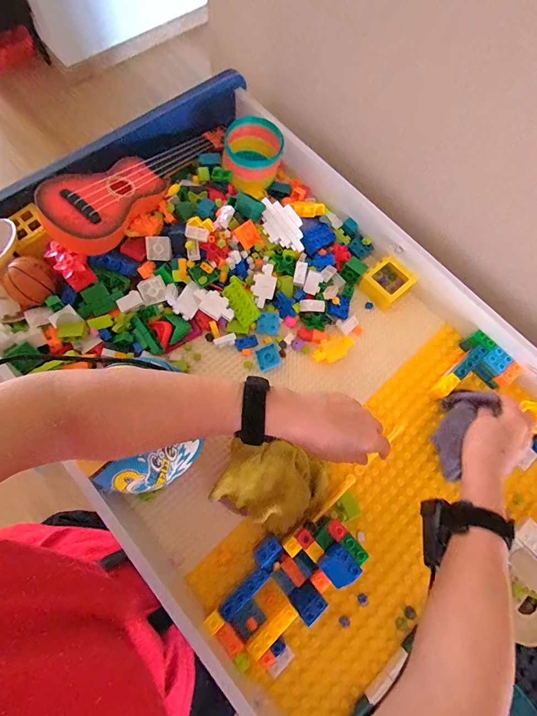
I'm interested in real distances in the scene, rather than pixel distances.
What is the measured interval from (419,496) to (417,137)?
1.08m

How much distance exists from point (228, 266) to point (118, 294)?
16.0 cm

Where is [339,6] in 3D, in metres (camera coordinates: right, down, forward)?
(0.173, -0.853, 0.870)

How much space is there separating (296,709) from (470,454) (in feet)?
1.11

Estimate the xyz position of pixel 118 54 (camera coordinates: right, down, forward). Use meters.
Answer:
(-0.718, -1.454, 1.719)

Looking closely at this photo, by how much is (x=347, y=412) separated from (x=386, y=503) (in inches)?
7.58

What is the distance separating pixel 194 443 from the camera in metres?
0.38

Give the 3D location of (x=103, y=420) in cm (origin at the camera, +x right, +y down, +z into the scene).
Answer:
(-13.4, 5.1, 29.2)

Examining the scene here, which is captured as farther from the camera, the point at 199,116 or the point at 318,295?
the point at 199,116

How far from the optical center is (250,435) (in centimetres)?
32.9

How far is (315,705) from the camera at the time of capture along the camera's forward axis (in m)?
0.40

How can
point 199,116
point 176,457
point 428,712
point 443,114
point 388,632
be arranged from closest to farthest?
point 428,712
point 176,457
point 388,632
point 199,116
point 443,114

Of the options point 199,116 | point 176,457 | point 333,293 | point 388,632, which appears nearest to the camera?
point 176,457

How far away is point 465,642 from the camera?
0.27 metres

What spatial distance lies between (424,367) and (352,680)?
39.5 cm

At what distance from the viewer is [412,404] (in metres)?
0.51

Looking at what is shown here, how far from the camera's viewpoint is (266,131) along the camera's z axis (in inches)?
21.90

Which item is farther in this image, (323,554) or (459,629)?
(323,554)

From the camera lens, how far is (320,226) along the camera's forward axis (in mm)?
559

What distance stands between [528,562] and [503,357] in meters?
0.26

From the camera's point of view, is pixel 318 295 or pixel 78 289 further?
pixel 318 295

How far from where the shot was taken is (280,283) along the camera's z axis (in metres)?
0.53

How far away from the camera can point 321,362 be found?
1.697ft
